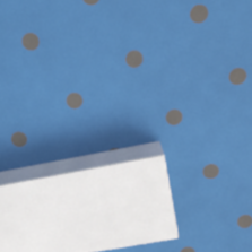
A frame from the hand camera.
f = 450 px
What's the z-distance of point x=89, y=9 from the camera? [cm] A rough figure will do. 25
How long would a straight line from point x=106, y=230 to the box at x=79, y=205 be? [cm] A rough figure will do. 2
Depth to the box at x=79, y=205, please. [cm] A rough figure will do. 26
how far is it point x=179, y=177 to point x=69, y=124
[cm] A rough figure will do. 8
